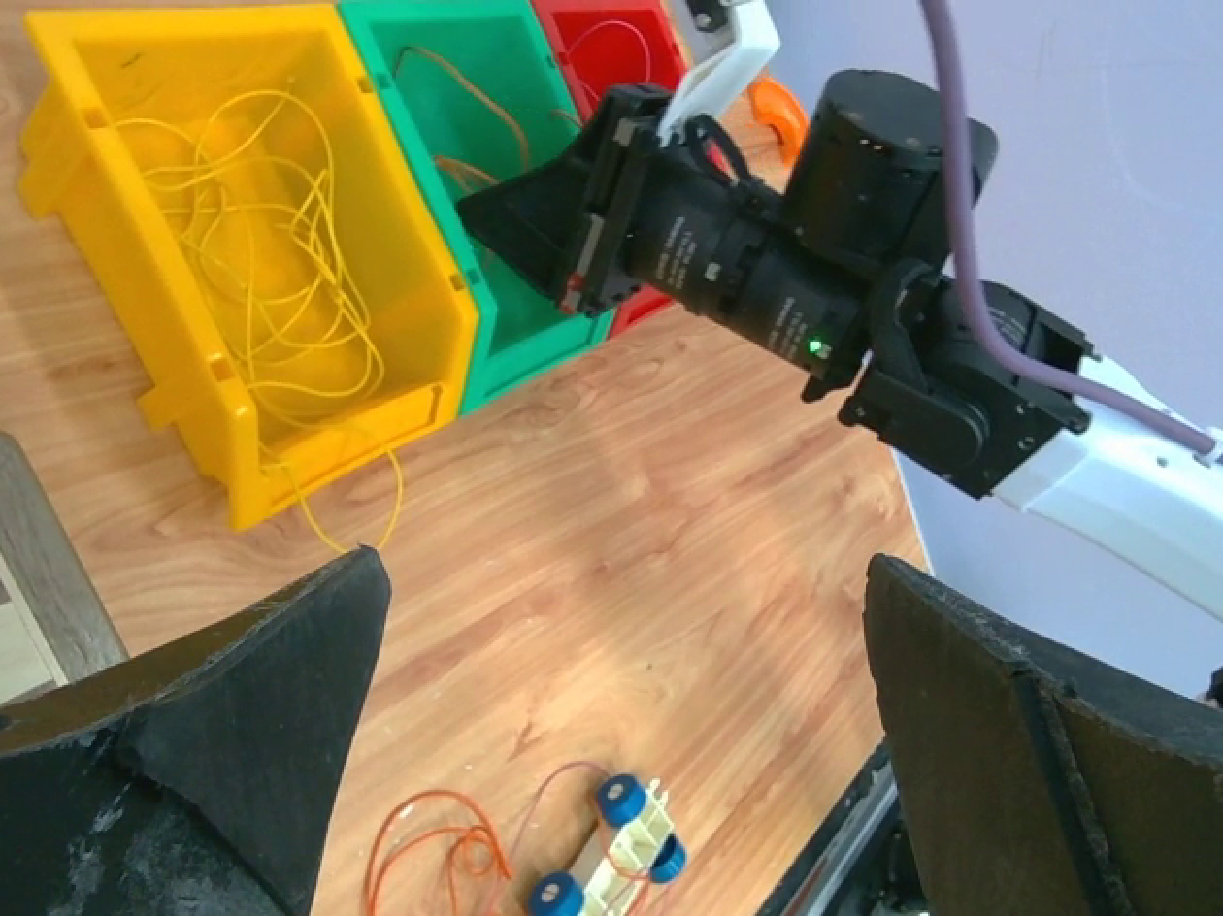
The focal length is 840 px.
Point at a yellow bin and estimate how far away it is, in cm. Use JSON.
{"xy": [187, 173], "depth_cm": 36.2}
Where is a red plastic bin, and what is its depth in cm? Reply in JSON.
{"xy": [610, 37], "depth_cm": 49.6}
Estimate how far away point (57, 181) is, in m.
0.296
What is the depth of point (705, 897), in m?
0.525
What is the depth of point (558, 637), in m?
0.474
